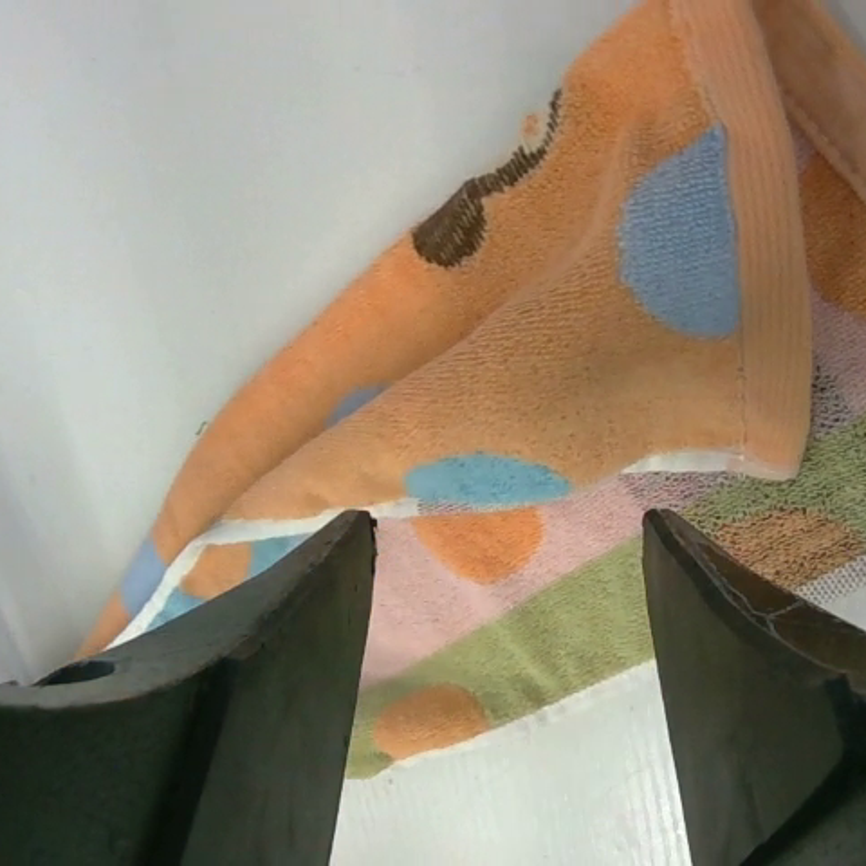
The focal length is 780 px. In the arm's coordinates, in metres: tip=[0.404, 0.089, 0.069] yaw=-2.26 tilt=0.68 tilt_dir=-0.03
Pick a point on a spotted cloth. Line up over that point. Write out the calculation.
Spotted cloth: at (601, 343)
Where the gripper would land: (593, 444)
Error right in the picture ≈ 0.000 m
Error up in the picture ≈ 0.025 m
Picture right, in the arm's axes = (cos(yaw), sin(yaw)) = (cos(-2.26), sin(-2.26)) = (-0.636, -0.772)
Picture up, in the arm's axes = (-sin(yaw), cos(yaw)) = (0.772, -0.636)
Move = error right × picture right + error up × picture up = 0.000 × (-0.636, -0.772) + 0.025 × (0.772, -0.636) = (0.019, -0.016) m
Goal = tip + move = (0.404, 0.089) + (0.019, -0.016) = (0.423, 0.073) m
Length of the move = √(0.019² + (-0.016)²) = 0.025 m
Lined up already (within 0.02 m)? 0.025 ≥ 0.02, so no
